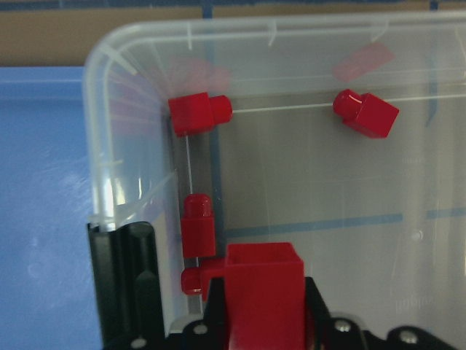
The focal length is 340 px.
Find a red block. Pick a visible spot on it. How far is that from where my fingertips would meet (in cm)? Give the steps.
Where the fingertips would meet: pixel (261, 297), depth ≈ 16.0 cm
Red block: pixel (366, 113), depth ≈ 32.1 cm
Forward = object depth - fingertip depth = 32.1 - 16.0 = 16.1 cm
Right of the fingertips ≈ 11.3 cm
Down from the fingertips ≈ -11.7 cm
Straight-line distance = √(forward² + right² + down²) = √(16.1² + 11.3² + (-11.7)²) = 22.9 cm
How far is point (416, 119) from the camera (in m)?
0.36
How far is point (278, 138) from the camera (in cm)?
34.9
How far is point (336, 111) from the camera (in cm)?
33.5
